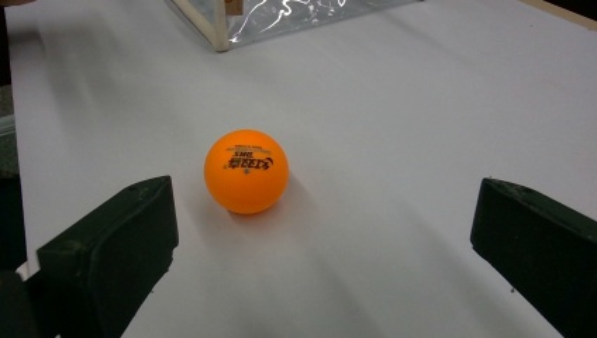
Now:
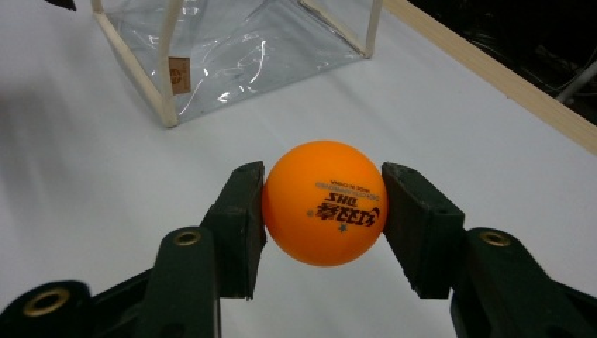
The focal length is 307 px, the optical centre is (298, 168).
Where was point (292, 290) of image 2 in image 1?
[372, 197]
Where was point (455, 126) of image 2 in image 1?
[533, 54]
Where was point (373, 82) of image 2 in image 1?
[432, 19]
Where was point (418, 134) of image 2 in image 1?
[492, 61]
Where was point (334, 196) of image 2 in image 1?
moved
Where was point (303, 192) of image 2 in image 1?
moved
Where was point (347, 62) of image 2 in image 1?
[399, 3]
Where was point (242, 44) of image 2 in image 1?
out of view
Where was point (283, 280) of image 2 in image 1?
[361, 187]
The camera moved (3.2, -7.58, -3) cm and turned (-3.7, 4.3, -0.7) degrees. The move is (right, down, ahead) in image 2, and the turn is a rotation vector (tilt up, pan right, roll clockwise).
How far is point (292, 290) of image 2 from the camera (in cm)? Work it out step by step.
Match in image 1: (372, 197)
Lens distortion: small
Corrected for the turn = (372, 197) rotated by (3.7, -4.3, 0.7) degrees = (348, 178)
Disparity in y = 178 − 290 = -112 px
Pixels from centre = 178 − 168 = 10 px
Depth = (focal length × move down − pixels from centre × move ahead) ÷ disparity = (307 × (-7.58) − 10 × (-3)) ÷ (-112) = (-2327.06 − (-30)) ÷ (-112) = -2297.06 ÷ (-112) = 20.5 cm
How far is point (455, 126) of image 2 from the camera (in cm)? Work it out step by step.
Match in image 1: (533, 54)
Lens distortion: small
Corrected for the turn = (533, 54) rotated by (3.7, -4.3, 0.7) degrees = (505, 40)
Disparity in y = 40 − 126 = -86 px
Pixels from centre = 40 − 168 = -128 px
Depth = (focal length × move down − pixels from centre × move ahead) ÷ disparity = (307 × (-7.58) − (-128) × (-3)) ÷ (-86) = (-2327.06 − 384) ÷ (-86) = -2711.06 ÷ (-86) = 31.5 cm
